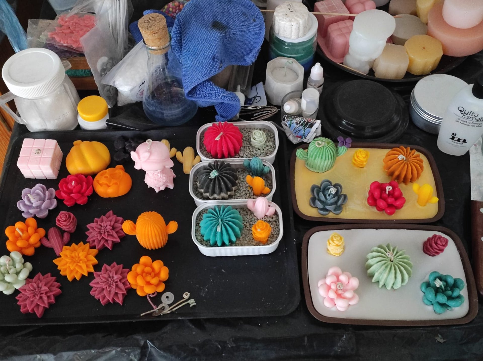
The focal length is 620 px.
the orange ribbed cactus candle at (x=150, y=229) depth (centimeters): 71.0
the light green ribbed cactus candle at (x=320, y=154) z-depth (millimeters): 760
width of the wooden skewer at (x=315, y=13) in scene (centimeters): 0.3
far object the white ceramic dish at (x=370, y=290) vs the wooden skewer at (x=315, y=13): wooden skewer
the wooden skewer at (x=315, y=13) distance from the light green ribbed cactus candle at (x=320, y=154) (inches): 9.2
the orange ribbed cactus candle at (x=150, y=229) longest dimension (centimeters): 6.2
